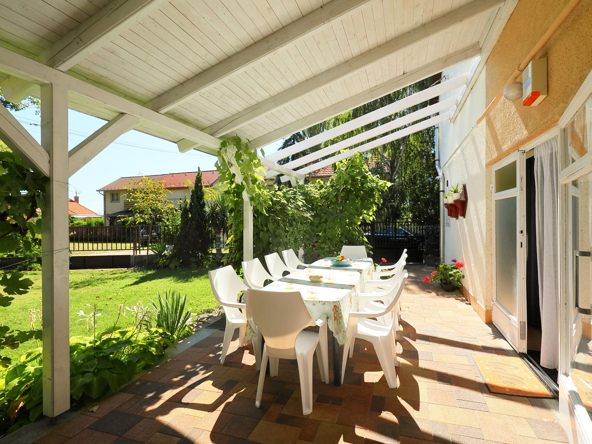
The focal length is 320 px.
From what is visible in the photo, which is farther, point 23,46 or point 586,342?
point 23,46

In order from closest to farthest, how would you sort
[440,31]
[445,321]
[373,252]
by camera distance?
1. [440,31]
2. [445,321]
3. [373,252]

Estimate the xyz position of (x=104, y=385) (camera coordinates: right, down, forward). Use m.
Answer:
(-1.46, 1.25, 2.47)

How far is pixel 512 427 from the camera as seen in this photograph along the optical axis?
2.07 m

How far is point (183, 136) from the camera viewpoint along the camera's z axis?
3.63m

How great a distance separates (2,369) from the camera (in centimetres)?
275

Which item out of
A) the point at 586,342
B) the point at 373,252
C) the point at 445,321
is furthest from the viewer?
the point at 373,252

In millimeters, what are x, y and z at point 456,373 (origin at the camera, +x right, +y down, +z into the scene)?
(1394, 1312, 2805)

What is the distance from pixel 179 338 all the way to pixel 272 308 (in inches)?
81.3

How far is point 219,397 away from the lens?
2473 millimetres

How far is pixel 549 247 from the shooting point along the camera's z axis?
2662 millimetres

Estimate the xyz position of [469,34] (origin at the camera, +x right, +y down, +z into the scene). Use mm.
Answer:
(2089, -2252, 3887)

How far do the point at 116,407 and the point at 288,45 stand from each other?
309cm

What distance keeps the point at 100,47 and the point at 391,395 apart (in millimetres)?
3234

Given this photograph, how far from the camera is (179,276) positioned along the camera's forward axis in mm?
7934

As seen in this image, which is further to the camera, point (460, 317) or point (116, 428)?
point (460, 317)

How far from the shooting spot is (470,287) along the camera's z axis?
517cm

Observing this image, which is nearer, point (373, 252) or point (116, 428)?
point (116, 428)

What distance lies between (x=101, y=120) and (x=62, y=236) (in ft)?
5.02

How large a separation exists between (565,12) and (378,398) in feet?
9.52

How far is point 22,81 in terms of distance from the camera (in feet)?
7.55

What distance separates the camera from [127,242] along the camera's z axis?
10.4 m

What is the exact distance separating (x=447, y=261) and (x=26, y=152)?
26.6 ft
